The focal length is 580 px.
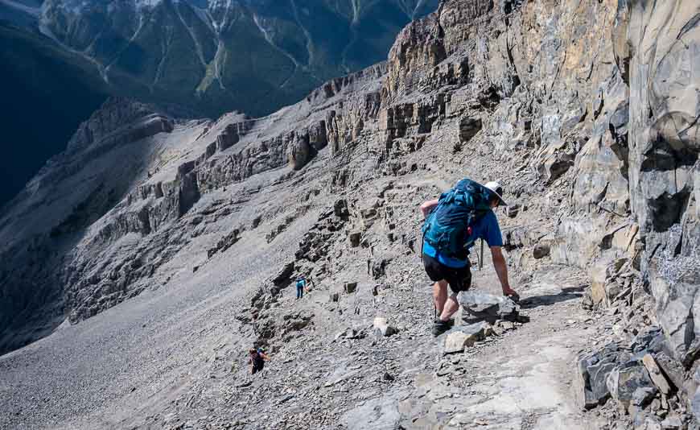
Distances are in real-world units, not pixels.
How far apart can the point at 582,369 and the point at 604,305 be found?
171 cm

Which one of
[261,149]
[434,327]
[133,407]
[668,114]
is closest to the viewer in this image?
[668,114]

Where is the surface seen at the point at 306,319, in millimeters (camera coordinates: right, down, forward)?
(-1252, 3030, 16906)

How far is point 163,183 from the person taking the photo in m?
73.4

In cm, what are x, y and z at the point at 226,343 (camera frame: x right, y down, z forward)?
(-485, 504, 2283)

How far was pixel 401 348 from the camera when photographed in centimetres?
781

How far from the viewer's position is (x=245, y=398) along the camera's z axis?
960cm

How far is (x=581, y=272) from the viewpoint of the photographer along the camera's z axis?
8.13 meters

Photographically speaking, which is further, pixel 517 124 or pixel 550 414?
pixel 517 124

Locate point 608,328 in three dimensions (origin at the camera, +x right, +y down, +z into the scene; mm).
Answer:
(2473, 1081, 5559)

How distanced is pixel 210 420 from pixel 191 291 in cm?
3454

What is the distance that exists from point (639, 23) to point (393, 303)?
24.2 feet

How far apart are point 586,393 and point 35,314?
76.4 meters

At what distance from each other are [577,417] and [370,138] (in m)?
36.0

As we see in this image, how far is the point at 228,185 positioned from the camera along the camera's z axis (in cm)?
6719

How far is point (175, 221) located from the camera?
67.4m

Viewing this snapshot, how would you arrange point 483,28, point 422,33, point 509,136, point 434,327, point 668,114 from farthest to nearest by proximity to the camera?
point 422,33 > point 483,28 > point 509,136 > point 434,327 > point 668,114

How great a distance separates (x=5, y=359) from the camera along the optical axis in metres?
46.8

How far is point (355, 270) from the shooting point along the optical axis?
19.5 metres

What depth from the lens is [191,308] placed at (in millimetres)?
36594

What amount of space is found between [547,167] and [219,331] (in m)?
18.1

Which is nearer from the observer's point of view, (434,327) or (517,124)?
(434,327)

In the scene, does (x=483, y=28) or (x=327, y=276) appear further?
(x=483, y=28)
